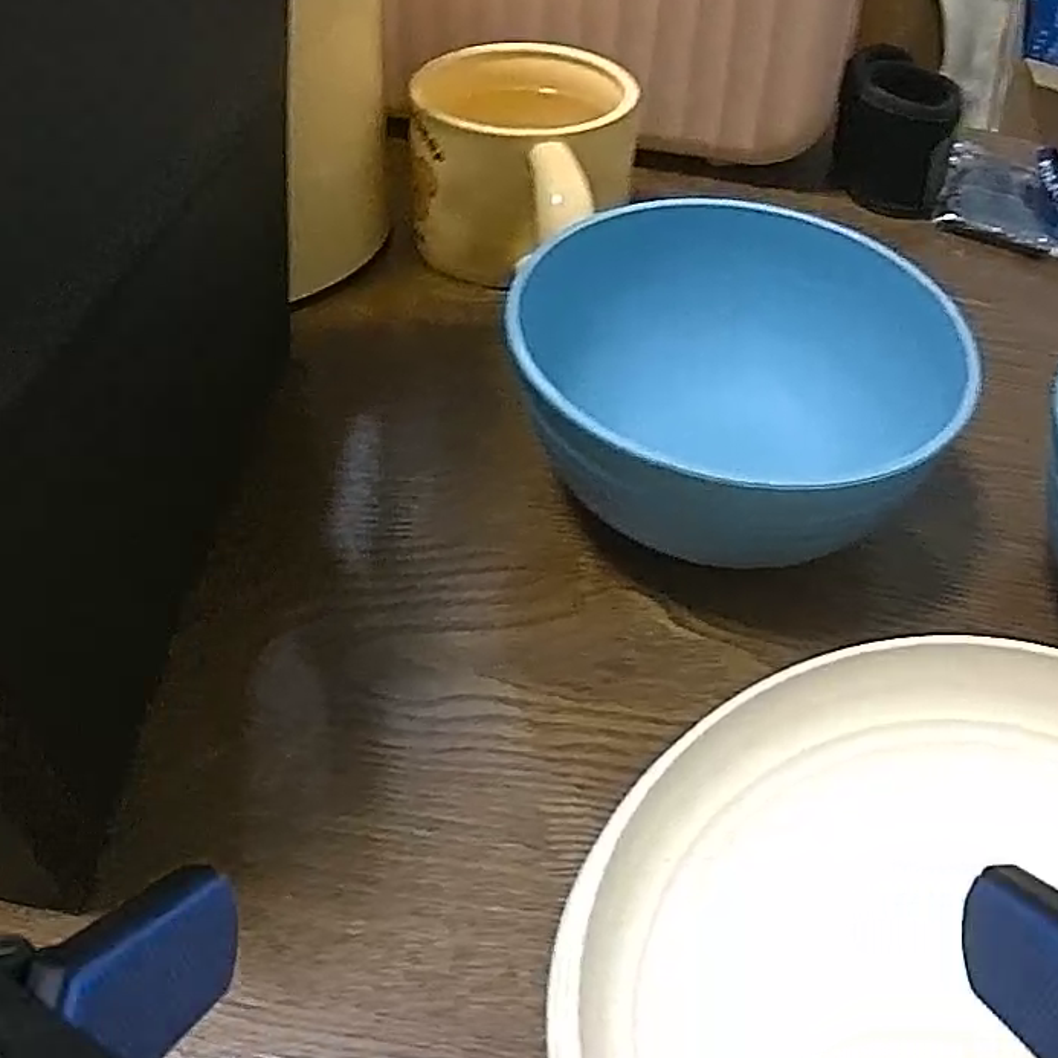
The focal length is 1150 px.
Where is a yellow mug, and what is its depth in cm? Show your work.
Pixel: (501, 187)
Edges: (412, 164), (631, 164)
Apparent size = 631 − 412 = 219 px
True size ≈ 8.7 cm
Depth = focal length × true size ÷ apparent size = 1150 × 8.7 ÷ 219 = 45.7 cm
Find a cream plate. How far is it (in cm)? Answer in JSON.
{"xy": [764, 1006], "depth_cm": 26.3}
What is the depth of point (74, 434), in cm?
24.2
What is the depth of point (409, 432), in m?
0.398
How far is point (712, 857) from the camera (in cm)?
28.0
